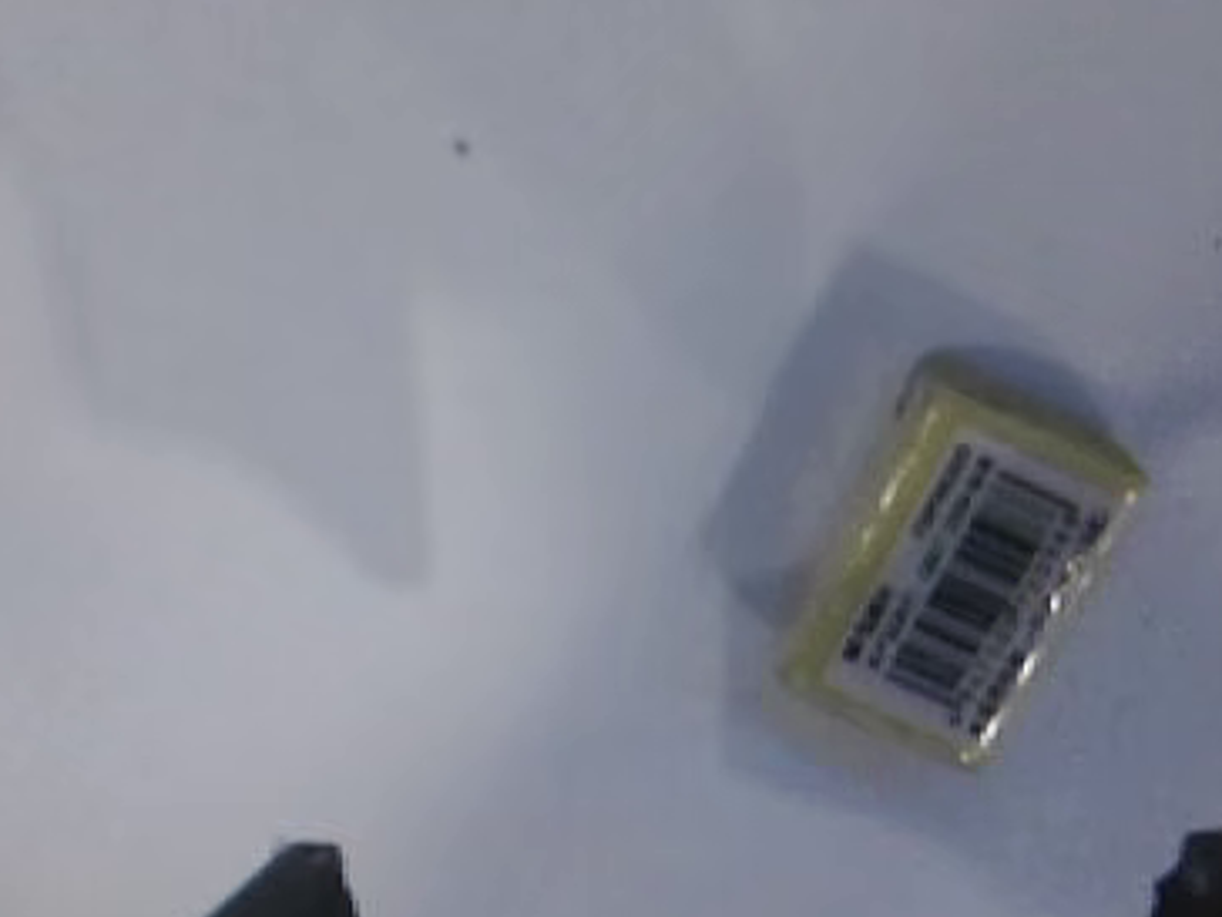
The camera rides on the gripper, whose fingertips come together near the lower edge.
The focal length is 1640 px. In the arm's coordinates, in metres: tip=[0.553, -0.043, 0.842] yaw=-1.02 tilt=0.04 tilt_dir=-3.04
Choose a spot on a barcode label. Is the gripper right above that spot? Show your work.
Barcode label: at (965, 599)
Spot straight below the gripper: (751, 601)
Gap right in the picture ≈ 0.019 m
Gap up in the picture ≈ 0.006 m
Picture right, in the arm's axes = (cos(yaw), sin(yaw)) = (cos(-1.02), sin(-1.02)) = (0.523, -0.852)
Picture up, in the arm's axes = (-sin(yaw), cos(yaw)) = (0.852, 0.523)
Move = gap right × picture right + gap up × picture up = 0.019 × (0.523, -0.852) + 0.006 × (0.852, 0.523) = (0.015, -0.013) m
New position = tip + move = (0.553, -0.043) + (0.015, -0.013) = (0.568, -0.056) m
Length of the move = √(0.015² + (-0.013)²) = 0.01985 m
Lined up (within 0.02 m)? 0.01985 < 0.02, so yes
